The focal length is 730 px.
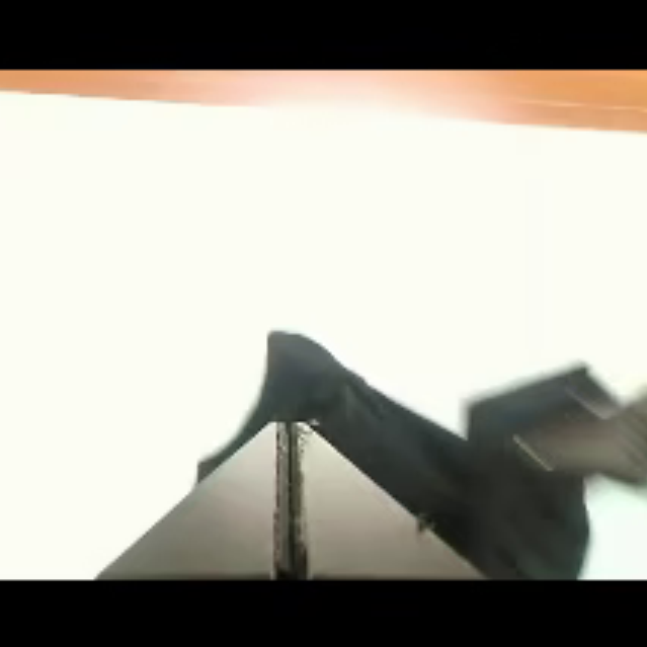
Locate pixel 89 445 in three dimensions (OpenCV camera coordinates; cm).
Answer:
(-17.0, 8.8, 52.4)

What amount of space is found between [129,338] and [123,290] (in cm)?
4.0

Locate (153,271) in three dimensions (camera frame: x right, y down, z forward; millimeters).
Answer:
(-136, -41, 579)

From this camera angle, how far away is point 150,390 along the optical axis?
21.73 inches

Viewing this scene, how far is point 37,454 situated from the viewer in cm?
50.9

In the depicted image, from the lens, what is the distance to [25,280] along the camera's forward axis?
0.542m

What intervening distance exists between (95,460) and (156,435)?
0.047 m

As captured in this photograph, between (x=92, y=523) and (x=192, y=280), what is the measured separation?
0.202 metres

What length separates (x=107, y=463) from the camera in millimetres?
524

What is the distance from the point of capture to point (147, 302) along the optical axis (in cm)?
57.1

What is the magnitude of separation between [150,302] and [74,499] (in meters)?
0.160

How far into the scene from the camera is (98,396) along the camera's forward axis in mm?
537

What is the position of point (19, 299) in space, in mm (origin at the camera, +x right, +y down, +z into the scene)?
(-226, -18, 537)

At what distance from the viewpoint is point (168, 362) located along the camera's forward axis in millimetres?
563

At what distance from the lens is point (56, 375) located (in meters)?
0.531

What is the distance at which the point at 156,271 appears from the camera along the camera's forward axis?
0.580 m

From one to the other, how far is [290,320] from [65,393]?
18.7cm

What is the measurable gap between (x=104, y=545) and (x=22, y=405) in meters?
0.116
